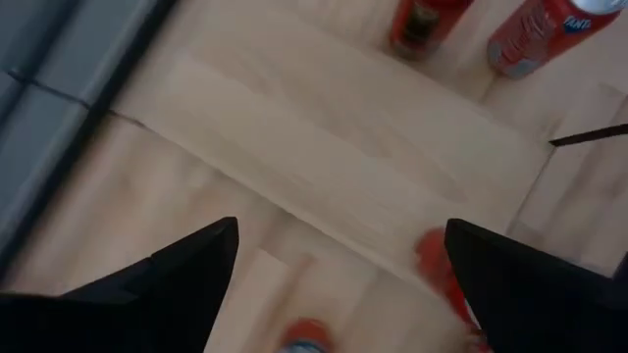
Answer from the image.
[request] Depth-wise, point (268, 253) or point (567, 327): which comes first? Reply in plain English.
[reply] Point (567, 327) is the nearer one.
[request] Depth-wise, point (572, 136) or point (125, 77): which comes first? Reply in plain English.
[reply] Point (572, 136) is the nearer one.
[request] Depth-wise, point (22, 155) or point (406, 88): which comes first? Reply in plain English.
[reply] Point (406, 88) is the nearer one.
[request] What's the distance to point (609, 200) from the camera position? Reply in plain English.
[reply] Looks like 35.4 cm.
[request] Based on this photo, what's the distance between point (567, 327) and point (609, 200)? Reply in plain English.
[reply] 40.5 cm or so.
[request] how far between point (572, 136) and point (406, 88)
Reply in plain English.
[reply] They're about 16.9 cm apart.
